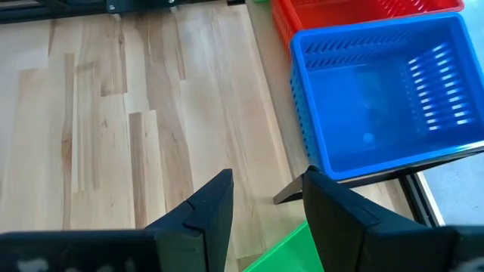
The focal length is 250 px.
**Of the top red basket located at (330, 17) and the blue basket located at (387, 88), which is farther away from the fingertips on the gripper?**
The top red basket

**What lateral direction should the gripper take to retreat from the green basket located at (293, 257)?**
Left

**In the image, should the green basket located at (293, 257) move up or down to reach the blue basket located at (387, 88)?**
Up

